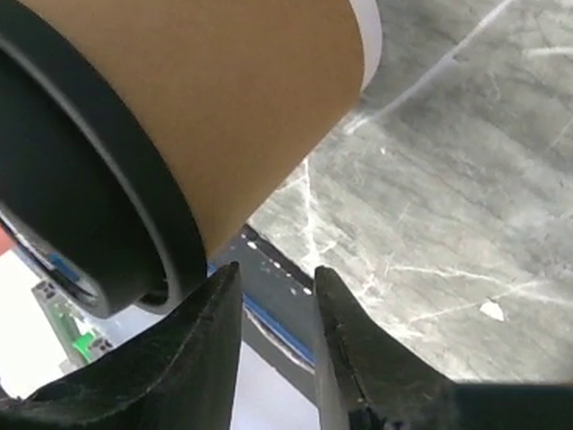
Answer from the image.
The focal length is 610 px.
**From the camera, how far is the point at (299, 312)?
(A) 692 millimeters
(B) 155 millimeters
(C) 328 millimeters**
C

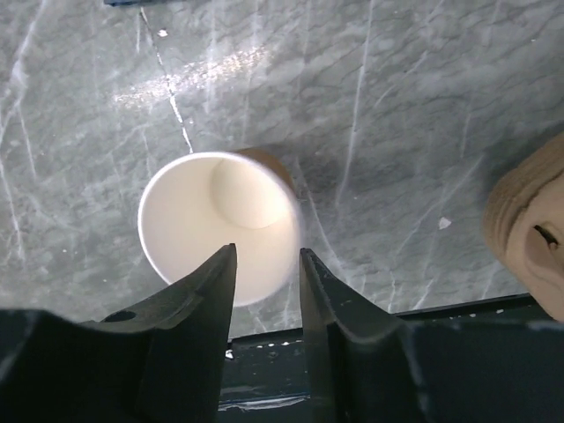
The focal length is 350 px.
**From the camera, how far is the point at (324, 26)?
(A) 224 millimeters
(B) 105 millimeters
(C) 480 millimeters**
A

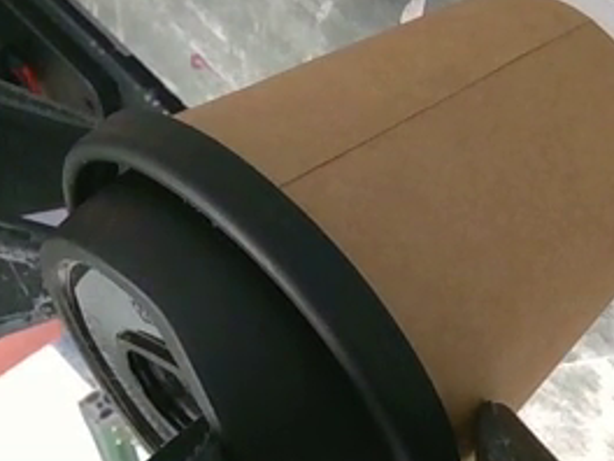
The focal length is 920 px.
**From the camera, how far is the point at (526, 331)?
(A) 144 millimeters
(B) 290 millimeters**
A

